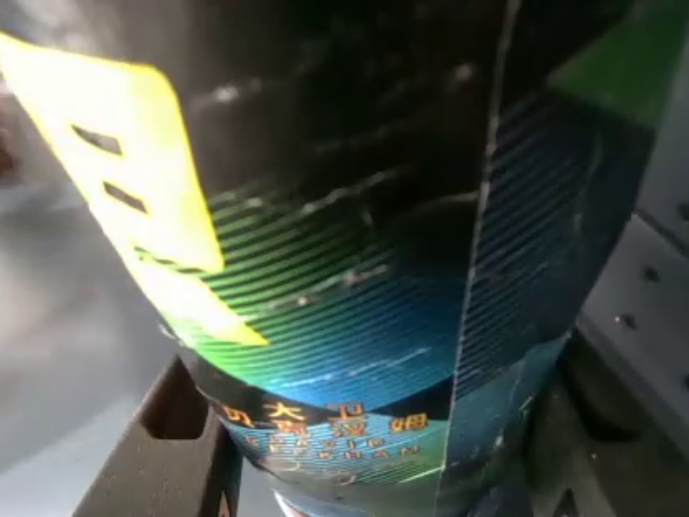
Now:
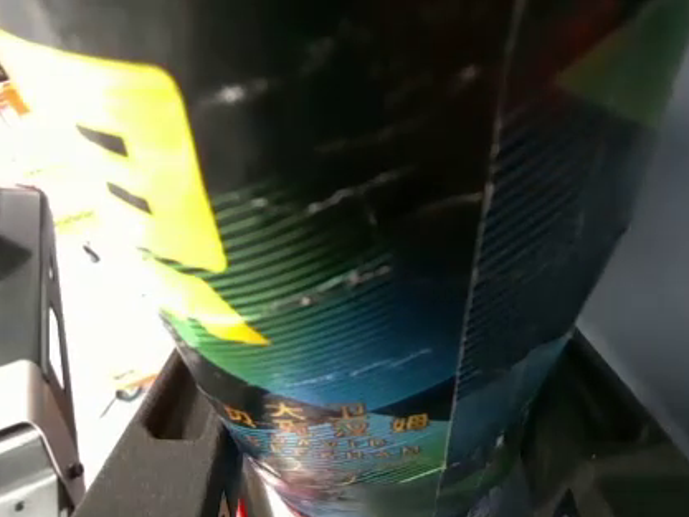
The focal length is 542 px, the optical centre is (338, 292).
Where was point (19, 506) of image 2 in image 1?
out of view
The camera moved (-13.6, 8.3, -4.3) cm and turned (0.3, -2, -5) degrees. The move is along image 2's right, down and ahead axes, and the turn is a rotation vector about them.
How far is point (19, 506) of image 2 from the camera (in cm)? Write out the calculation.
Same point in image 1: out of view, so can't triangulate
Depth ≈ 31.7 cm
